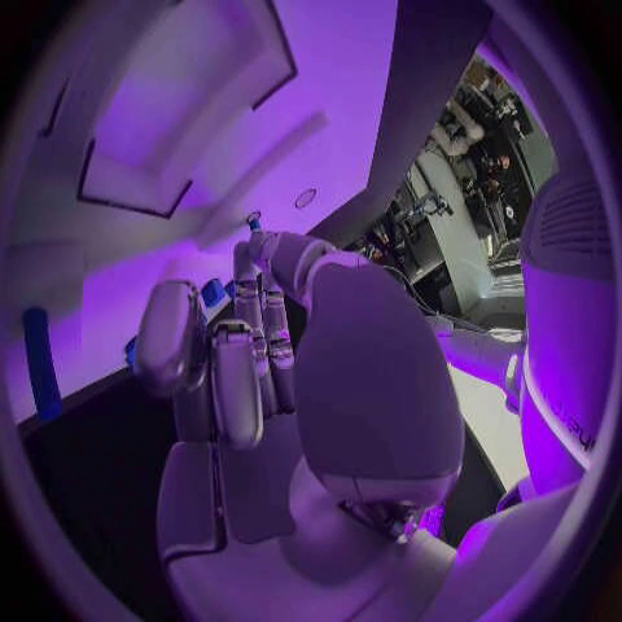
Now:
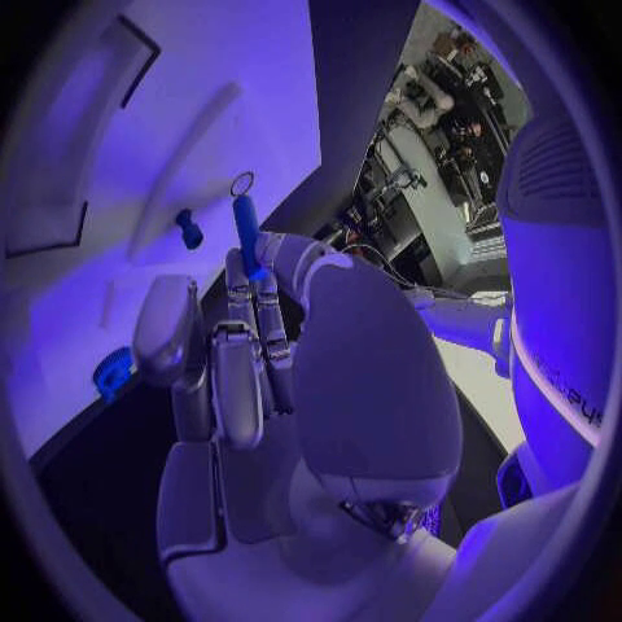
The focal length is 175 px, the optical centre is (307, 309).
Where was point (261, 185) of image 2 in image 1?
[318, 201]
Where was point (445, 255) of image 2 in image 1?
[465, 287]
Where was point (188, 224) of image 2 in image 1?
[256, 225]
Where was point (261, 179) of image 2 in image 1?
[320, 196]
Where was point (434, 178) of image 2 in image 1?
[461, 207]
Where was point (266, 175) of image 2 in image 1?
[324, 193]
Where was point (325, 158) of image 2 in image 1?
[371, 182]
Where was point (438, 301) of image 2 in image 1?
[457, 331]
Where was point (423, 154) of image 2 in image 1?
[450, 182]
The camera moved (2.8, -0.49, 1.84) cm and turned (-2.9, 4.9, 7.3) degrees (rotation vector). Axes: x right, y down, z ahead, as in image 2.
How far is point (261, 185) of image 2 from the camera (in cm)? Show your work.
In image 1: (318, 201)
Lens distortion: too large to triangulate
Estimated depth ≈ 15.2 cm
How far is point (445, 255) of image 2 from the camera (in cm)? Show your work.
In image 1: (465, 287)
Lens distortion: too large to triangulate
Estimated depth ≈ 236.4 cm
